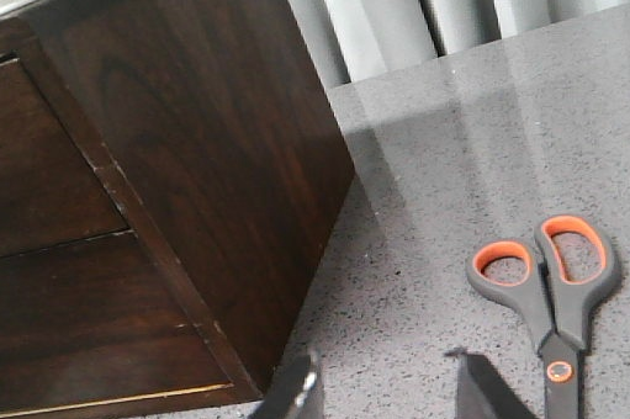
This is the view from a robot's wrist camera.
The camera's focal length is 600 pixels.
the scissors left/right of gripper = Right
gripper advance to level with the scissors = 0.162 m
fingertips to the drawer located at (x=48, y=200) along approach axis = 0.142 m
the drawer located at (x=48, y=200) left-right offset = 0.138 m left
